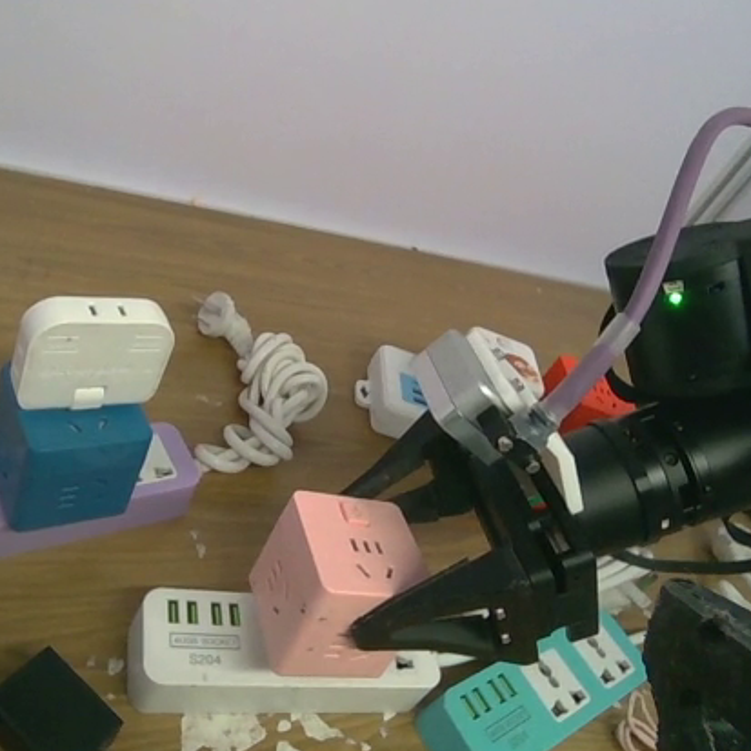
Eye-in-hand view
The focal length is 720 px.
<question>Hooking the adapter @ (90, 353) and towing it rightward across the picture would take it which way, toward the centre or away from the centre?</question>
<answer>toward the centre</answer>
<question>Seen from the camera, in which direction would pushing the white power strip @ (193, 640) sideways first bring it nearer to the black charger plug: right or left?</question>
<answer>left</answer>
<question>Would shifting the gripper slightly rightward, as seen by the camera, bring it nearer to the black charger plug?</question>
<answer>no</answer>
